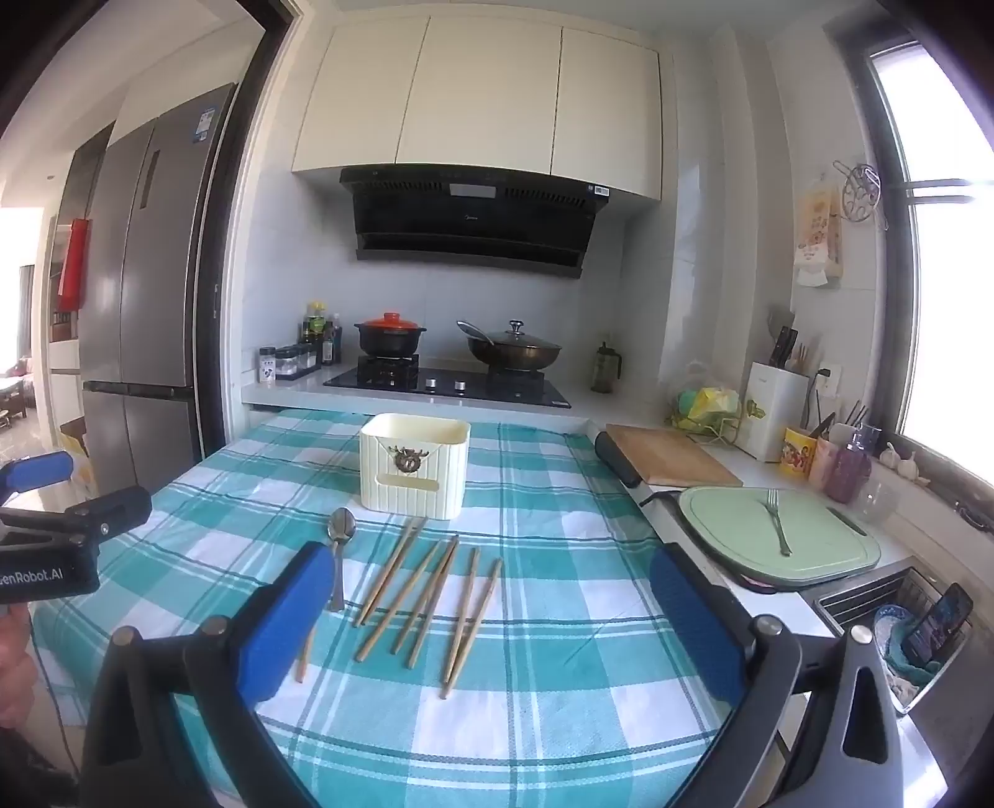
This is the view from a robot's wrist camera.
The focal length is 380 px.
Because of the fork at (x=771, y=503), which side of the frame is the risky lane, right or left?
right

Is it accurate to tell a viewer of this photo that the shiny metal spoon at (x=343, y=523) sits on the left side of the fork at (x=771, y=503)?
yes

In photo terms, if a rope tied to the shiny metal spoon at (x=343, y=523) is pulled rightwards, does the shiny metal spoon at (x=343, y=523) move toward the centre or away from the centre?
toward the centre

